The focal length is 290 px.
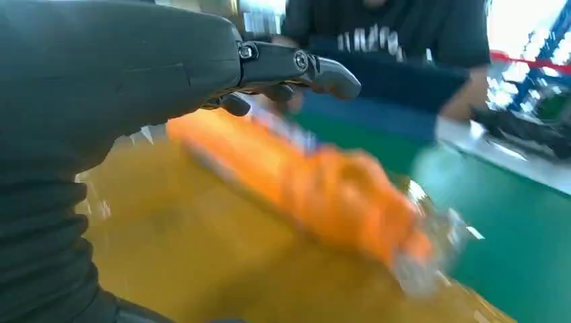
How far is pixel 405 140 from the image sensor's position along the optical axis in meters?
0.471

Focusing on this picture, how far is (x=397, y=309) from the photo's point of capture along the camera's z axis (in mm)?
191

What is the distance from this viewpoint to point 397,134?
18.90 inches

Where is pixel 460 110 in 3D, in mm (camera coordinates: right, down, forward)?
(361, -112, 608)

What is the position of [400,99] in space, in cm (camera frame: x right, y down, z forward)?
(17.8, -10.2, 46.1)

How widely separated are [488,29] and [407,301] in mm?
635

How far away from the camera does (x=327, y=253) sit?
0.229m

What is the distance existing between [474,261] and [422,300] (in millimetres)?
91

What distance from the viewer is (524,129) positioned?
0.526 metres

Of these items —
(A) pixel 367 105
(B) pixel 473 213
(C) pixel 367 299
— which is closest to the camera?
(C) pixel 367 299

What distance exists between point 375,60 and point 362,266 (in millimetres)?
299

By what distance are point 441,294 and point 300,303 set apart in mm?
102

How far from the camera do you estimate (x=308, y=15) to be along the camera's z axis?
63.8 centimetres

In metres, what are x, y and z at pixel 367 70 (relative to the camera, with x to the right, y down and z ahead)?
(0.114, -0.137, 0.426)

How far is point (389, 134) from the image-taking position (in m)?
0.486

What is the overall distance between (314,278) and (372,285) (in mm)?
42

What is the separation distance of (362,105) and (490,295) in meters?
0.337

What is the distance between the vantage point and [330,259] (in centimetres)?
22.4

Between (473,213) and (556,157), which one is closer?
(473,213)

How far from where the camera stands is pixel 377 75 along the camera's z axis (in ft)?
1.412

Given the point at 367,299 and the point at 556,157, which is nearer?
the point at 367,299

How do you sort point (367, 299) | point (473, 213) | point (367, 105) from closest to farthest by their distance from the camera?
point (367, 299) < point (473, 213) < point (367, 105)

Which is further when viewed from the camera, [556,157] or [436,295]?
[556,157]
